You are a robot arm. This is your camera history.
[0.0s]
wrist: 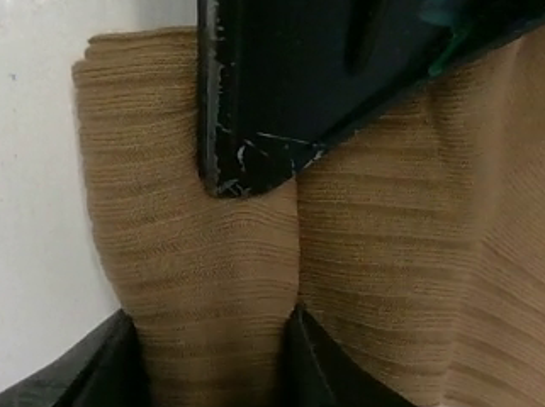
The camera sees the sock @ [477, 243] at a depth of 14.5 cm.
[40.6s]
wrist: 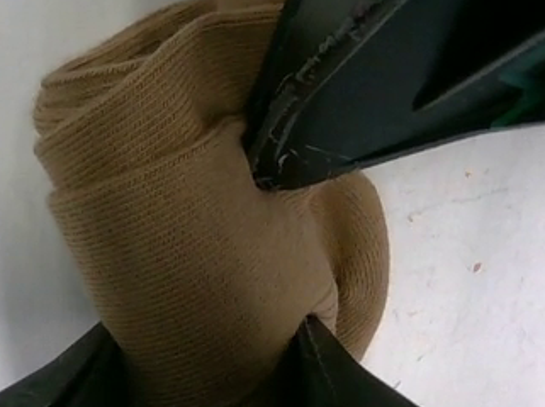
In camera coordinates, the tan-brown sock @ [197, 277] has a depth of 11.5 cm.
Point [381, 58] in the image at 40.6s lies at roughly 9.4 cm from the camera.
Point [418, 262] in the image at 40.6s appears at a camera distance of 17.4 cm.
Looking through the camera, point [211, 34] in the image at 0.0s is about 9.7 cm away.
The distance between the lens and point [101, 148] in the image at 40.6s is 10.6 cm.
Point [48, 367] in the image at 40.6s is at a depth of 10.5 cm.
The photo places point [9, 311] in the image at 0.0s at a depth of 14.9 cm.
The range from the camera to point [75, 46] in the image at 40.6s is 12.8 cm.
